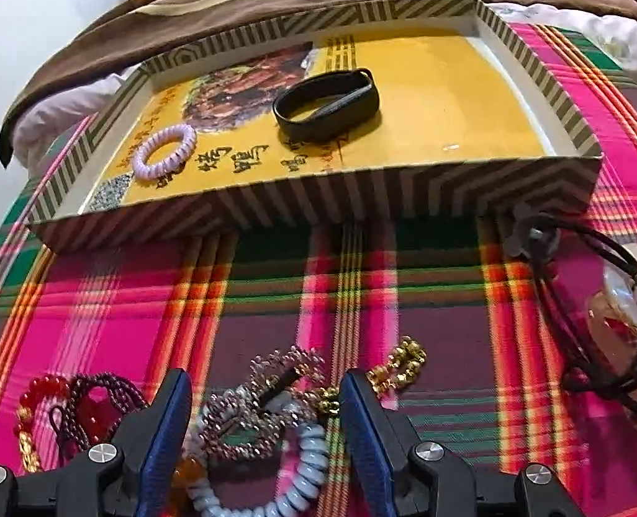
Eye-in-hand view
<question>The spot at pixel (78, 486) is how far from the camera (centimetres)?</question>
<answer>5.5</answer>
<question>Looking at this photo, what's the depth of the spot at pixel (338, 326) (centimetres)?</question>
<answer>14.8</answer>
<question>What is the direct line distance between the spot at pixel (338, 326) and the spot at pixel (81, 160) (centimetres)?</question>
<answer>24.2</answer>
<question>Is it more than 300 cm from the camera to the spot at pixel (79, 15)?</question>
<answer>No.</answer>
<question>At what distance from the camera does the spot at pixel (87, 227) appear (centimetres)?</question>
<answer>19.1</answer>
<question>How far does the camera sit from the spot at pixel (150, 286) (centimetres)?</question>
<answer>18.4</answer>
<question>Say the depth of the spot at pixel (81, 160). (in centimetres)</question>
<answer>25.2</answer>
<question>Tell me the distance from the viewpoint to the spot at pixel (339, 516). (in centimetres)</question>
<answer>10.4</answer>
